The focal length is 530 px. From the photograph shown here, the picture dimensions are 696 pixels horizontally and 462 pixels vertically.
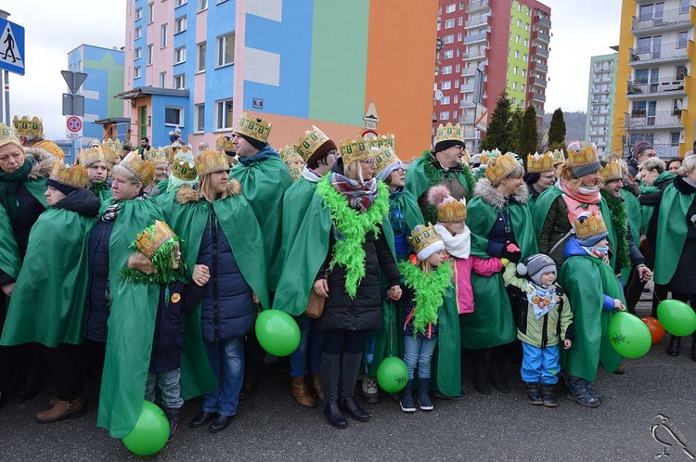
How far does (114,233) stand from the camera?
384 cm

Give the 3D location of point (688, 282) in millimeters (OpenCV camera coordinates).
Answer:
(3919, 593, 6102)

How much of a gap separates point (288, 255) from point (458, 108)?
2910 inches

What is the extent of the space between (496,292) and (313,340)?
1.74 m

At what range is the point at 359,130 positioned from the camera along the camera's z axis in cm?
2648

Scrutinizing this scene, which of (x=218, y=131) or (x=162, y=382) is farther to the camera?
(x=218, y=131)

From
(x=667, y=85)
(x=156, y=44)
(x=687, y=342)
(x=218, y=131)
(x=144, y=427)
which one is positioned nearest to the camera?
(x=144, y=427)

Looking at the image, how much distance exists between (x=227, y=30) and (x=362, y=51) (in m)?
6.55

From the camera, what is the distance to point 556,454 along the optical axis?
3869mm

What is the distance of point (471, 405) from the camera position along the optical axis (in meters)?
4.68

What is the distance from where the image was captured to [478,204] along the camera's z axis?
5.00 m

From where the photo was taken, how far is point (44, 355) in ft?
13.4

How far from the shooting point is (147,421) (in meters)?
3.50

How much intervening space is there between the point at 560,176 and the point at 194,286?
368 centimetres

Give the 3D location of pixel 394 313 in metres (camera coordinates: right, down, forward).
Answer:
(0.42, 0.73, 4.69)

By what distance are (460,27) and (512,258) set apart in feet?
253

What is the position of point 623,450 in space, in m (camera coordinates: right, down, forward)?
(2.04, 1.63, 3.93)

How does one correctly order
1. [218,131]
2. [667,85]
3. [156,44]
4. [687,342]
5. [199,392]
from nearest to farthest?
1. [199,392]
2. [687,342]
3. [218,131]
4. [156,44]
5. [667,85]

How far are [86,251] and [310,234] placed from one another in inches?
66.9

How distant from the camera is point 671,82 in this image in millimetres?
43000

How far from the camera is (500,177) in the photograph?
4.98 m

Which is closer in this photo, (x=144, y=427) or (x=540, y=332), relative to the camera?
(x=144, y=427)

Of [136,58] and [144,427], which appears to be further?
[136,58]
